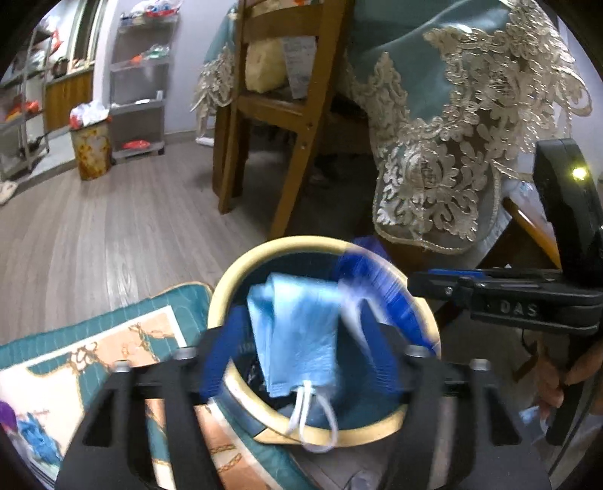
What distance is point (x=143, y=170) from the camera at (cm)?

89.5 cm

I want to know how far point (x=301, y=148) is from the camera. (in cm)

41.4 cm

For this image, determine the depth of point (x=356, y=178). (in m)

1.259 m

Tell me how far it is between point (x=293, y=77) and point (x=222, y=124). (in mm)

344 mm

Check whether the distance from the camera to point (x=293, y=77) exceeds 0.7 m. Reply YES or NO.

NO

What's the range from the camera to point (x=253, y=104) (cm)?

46.8 cm

